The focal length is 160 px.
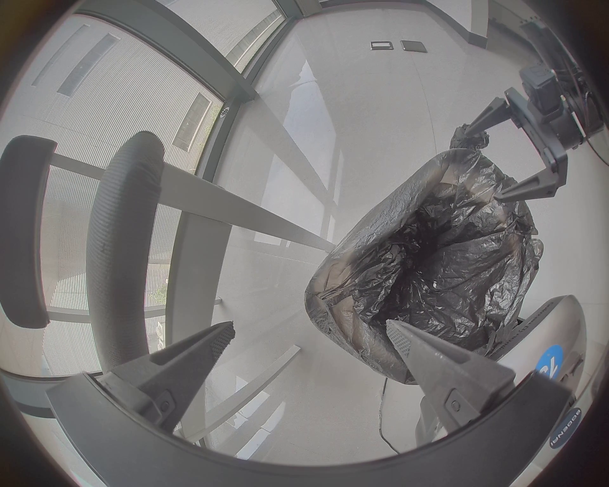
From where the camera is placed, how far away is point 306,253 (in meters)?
0.481

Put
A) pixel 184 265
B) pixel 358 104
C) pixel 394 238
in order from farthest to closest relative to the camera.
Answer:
pixel 358 104 → pixel 394 238 → pixel 184 265

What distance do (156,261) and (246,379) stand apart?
62.2cm

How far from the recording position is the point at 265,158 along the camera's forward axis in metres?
0.585

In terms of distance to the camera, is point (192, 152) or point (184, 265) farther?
point (192, 152)

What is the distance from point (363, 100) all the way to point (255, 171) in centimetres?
49.5

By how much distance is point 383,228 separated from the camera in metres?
0.154

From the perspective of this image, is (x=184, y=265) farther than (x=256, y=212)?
No

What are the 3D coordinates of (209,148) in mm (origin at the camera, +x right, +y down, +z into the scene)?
(-462, -467, 655)

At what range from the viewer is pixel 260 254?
54.2cm

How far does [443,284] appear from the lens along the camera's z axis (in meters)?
0.190

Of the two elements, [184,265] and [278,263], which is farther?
[278,263]

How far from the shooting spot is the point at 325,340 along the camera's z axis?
1.428 ft

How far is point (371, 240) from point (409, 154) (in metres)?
0.419

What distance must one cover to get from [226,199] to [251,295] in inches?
19.06

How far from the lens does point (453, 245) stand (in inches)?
7.47

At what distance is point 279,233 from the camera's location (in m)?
0.200

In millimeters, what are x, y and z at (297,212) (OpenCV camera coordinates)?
(-22, -100, 507)

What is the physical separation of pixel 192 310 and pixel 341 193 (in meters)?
0.450

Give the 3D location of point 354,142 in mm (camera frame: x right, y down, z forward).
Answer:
(159, -325, 458)

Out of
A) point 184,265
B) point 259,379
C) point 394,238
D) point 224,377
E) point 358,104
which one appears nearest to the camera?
point 184,265

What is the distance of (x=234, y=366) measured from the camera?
0.538 metres

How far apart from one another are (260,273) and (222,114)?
847 millimetres
